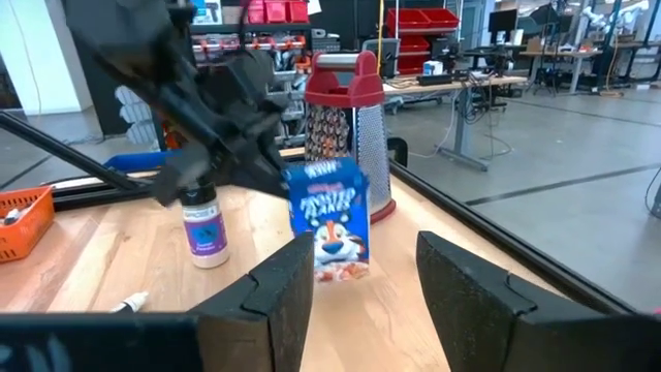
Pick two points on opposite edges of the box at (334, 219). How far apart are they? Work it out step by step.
Actual span ≈ 7.5 cm
Endpoints: (292, 225), (368, 215)
Span in the image = √((368 - 292)² + (225 - 215)²) = 77 px
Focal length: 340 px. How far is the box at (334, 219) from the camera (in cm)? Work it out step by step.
Distance = focal length · actual span / span in the image = 340 · 7.5 / 77 = 33.1 cm
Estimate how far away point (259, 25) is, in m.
2.057
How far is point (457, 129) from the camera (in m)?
3.195
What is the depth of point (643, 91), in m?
5.266
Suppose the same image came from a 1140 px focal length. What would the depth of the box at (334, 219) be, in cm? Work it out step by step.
Distance = focal length · actual span / span in the image = 1140 · 7.5 / 77 = 111.0 cm
